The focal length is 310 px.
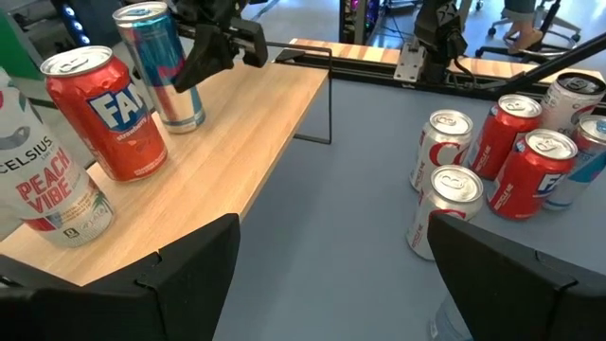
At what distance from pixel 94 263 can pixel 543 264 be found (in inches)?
11.65

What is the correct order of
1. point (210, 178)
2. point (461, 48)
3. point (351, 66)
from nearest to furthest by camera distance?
1. point (210, 178)
2. point (461, 48)
3. point (351, 66)

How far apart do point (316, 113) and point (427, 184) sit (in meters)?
0.355

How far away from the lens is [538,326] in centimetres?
6.2

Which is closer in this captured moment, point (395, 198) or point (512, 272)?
point (512, 272)

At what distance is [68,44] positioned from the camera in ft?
9.322

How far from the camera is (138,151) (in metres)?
0.293

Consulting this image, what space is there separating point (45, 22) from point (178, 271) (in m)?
3.833

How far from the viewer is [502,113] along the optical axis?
430mm

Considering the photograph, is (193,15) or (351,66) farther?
(351,66)

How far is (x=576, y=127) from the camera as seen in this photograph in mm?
391

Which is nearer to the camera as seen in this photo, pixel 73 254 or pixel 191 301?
pixel 191 301

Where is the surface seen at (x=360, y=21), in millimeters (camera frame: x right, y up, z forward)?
(364, 1016, 2044)

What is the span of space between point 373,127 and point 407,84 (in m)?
0.175

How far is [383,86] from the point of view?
719mm

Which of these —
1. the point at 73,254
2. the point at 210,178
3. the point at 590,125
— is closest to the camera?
the point at 73,254

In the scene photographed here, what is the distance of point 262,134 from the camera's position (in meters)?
0.367

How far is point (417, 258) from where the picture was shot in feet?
1.342

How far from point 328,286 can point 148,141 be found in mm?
267

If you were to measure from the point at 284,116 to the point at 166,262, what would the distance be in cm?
33.5

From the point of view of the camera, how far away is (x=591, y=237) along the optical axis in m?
0.417

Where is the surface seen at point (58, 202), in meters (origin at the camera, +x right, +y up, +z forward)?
(-0.192, -0.023, 0.235)

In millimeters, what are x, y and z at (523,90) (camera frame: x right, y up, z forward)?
(454, 172, 634)

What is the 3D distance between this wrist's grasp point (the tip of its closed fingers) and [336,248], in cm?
32.9

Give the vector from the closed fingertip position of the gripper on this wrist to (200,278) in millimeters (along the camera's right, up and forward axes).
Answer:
(-36, -7, -34)

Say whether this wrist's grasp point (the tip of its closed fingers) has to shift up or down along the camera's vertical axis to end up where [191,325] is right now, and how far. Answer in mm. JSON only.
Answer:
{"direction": "down", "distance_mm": 17}

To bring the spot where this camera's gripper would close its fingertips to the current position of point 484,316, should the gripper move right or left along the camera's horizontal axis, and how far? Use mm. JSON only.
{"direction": "right", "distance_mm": 36}
